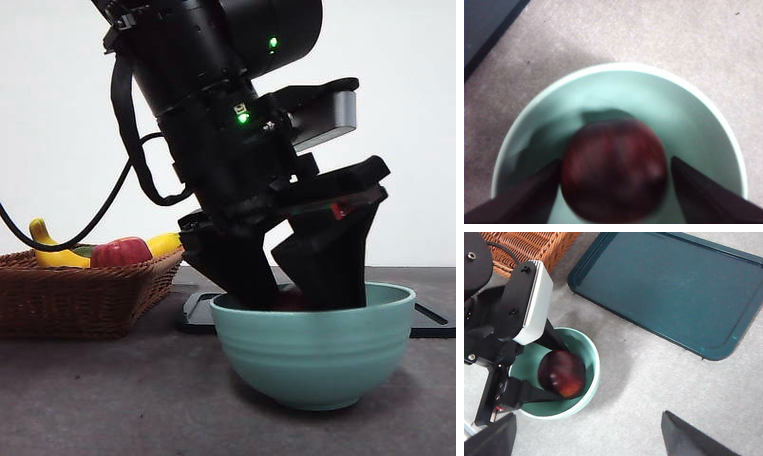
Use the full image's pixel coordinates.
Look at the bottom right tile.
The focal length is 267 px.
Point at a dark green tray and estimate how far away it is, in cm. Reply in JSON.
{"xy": [674, 285], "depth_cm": 38.7}
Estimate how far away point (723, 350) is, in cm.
33.4
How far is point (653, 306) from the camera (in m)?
0.38
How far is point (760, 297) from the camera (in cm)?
34.6
